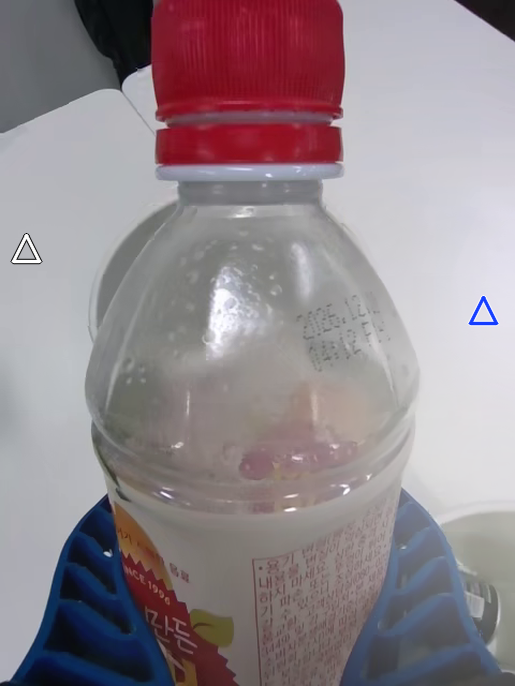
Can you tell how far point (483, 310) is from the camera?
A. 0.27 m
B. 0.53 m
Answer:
B. 0.53 m
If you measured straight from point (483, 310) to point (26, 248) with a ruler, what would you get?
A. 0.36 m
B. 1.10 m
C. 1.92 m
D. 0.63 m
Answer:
D. 0.63 m
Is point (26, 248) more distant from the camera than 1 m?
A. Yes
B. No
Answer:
B. No
